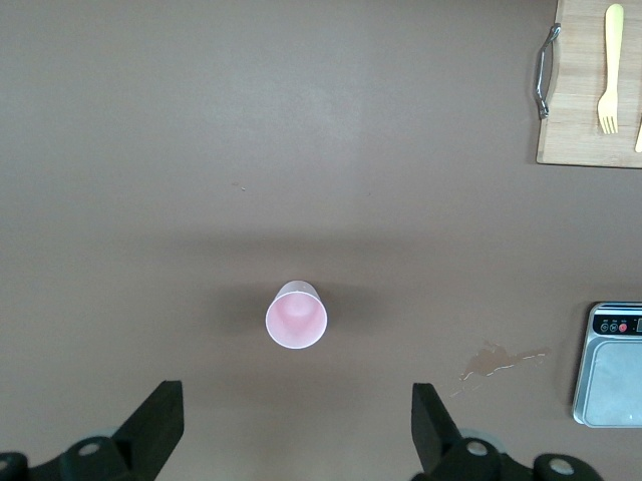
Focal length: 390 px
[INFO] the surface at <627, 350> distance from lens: 57.8cm
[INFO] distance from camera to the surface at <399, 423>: 61.7cm
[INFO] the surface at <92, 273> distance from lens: 54.2cm
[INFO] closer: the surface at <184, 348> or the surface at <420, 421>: The surface at <420, 421>
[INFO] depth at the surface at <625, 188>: 55.3cm
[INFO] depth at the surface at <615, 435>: 64.1cm
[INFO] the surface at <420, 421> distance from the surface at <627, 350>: 61.6cm
